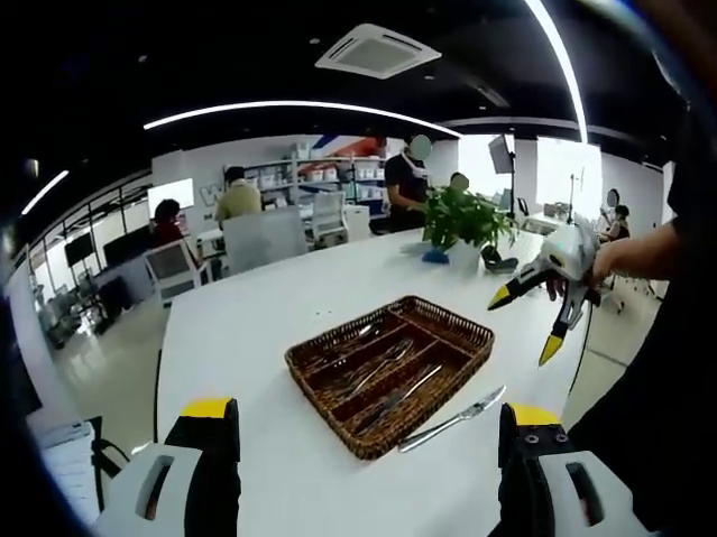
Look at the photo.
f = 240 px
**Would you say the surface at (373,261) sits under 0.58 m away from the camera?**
No.

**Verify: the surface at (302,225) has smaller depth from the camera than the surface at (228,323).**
No.

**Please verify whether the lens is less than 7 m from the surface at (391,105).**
Yes.

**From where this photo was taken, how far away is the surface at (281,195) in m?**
About 4.74 m.

